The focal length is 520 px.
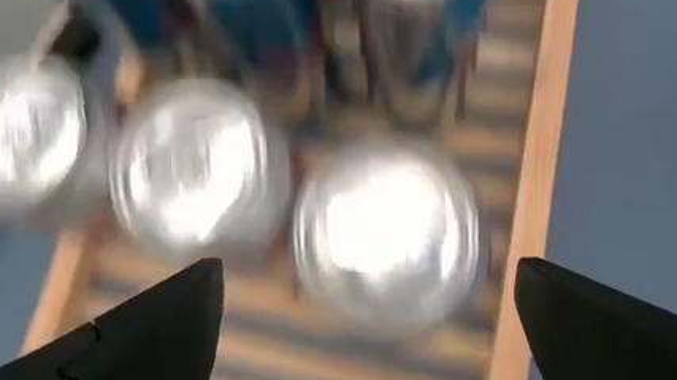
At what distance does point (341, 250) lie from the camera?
166 mm

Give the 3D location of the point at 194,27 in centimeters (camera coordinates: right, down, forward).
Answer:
(-7.2, -8.1, 25.4)

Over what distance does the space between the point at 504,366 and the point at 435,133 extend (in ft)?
0.43

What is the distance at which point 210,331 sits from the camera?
9.6cm

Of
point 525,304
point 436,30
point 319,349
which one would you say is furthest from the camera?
point 319,349

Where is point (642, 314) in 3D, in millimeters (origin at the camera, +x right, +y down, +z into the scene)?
(46, 19, 79)

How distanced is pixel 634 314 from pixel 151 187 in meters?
0.15

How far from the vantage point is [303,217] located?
0.17 m

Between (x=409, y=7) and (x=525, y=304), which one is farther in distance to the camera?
(x=409, y=7)

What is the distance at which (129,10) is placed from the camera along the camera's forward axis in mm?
220

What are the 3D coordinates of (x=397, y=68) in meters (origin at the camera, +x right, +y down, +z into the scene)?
(0.025, -0.053, 0.225)

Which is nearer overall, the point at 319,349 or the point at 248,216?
the point at 248,216

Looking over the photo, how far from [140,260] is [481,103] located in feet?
0.73

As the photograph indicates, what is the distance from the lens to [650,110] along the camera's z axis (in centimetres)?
29.6

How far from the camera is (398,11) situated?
0.18 meters

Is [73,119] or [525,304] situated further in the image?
[73,119]

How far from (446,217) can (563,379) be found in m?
0.08

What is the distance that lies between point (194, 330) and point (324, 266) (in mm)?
85

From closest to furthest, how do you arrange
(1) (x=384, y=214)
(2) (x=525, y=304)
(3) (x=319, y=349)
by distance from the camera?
(2) (x=525, y=304), (1) (x=384, y=214), (3) (x=319, y=349)

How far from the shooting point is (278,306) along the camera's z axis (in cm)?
28.9

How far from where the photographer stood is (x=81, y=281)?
0.981 feet

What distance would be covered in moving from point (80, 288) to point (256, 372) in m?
0.12

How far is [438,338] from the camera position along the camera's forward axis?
0.896 ft
